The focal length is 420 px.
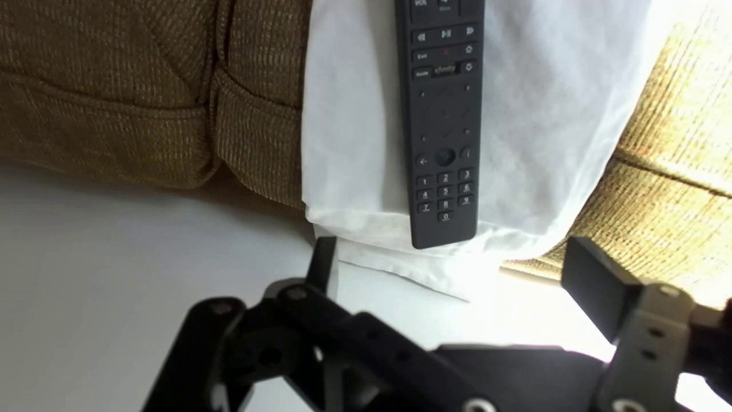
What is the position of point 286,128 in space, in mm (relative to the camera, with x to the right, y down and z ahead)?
(-52, -50, 266)

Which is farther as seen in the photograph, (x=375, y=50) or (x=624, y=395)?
(x=375, y=50)

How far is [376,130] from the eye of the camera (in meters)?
0.256

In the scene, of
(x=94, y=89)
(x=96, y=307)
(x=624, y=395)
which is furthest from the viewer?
(x=96, y=307)

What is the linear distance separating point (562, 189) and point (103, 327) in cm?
40.2

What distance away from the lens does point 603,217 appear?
29.2 centimetres

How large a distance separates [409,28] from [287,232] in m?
0.272

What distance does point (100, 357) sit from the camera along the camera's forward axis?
371mm

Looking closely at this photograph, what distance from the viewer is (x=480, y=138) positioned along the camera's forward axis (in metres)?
0.247

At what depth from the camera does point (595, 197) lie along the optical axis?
0.935ft

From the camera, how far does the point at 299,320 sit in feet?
0.342

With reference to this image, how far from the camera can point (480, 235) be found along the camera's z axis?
302 millimetres

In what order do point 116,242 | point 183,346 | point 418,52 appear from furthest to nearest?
point 116,242, point 418,52, point 183,346

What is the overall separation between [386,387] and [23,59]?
328 millimetres

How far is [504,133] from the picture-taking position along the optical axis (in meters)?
0.252

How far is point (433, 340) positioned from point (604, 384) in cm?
33.2

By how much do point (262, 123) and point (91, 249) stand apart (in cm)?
27.8

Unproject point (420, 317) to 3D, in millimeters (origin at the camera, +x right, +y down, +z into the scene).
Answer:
(49, 105, 401)

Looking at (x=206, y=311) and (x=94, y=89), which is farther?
(x=94, y=89)

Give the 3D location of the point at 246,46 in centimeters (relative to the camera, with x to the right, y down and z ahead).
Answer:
(-7.5, -9.8, 25.4)

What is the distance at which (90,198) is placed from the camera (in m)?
0.440

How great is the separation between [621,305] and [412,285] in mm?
294

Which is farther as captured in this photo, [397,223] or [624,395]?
[397,223]
